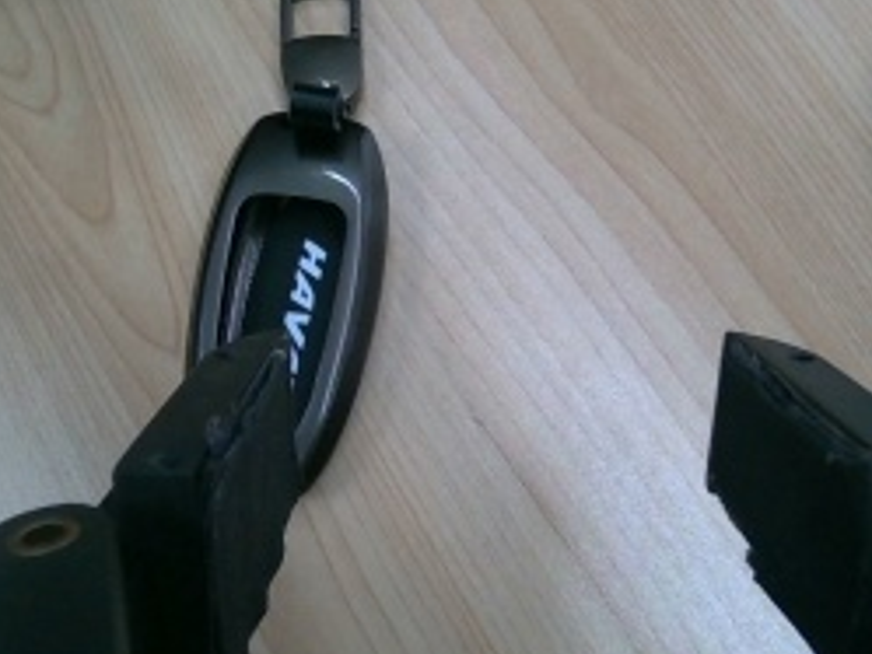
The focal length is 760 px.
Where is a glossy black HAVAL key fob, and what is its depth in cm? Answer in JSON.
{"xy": [295, 246], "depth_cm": 17.1}
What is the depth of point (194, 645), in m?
0.070
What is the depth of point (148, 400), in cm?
17.9
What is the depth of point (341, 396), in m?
0.167
